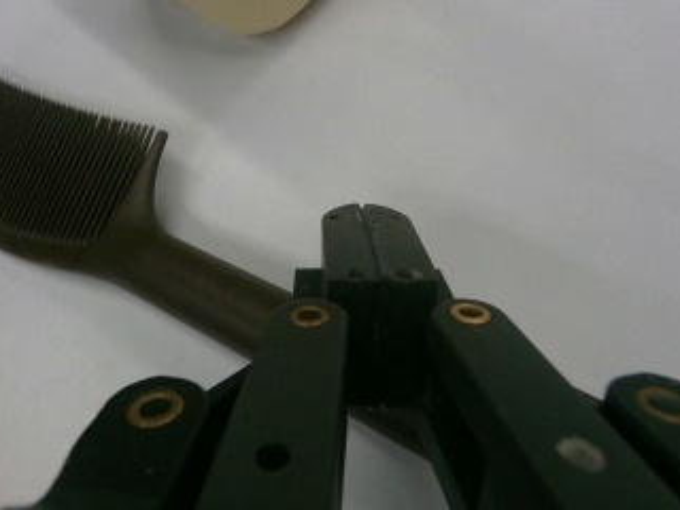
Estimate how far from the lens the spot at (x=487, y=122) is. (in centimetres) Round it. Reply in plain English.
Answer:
The depth of the spot at (x=487, y=122) is 12 cm.
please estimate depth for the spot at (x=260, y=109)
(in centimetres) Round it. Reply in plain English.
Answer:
The image puts the spot at (x=260, y=109) at a depth of 14 cm.
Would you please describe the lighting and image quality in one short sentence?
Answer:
The lighting is soft and somewhat dim, with faint shadows and a slightly grainy, soft image.
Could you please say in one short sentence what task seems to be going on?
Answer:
A gripper with closed jaws is positioned over a dark comb-like item, possibly to pick it up.
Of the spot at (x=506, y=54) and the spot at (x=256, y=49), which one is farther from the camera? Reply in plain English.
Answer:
Checking the spot at (x=256, y=49) against the spot at (x=506, y=54), the farther from the camera turns out to be the spot at (x=256, y=49).
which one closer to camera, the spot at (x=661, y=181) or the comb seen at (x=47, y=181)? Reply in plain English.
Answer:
Between the spot at (x=661, y=181) and the comb seen at (x=47, y=181), the one closer to the camera is the spot at (x=661, y=181).
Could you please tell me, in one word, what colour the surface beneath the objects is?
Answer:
White
